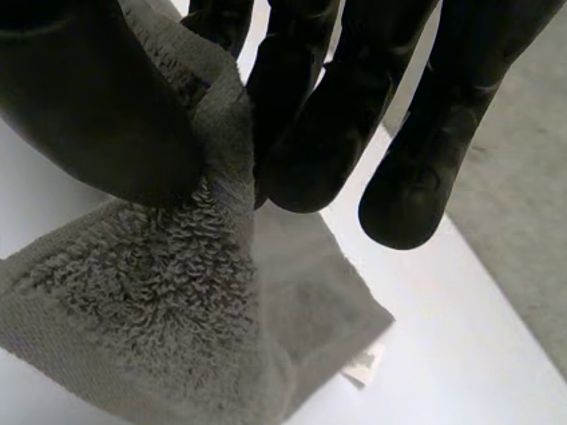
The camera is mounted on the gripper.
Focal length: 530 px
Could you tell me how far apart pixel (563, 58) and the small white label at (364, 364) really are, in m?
0.407 m

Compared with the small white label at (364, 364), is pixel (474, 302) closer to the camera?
no

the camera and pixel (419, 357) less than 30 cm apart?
no

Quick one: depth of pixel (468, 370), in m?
0.494 m

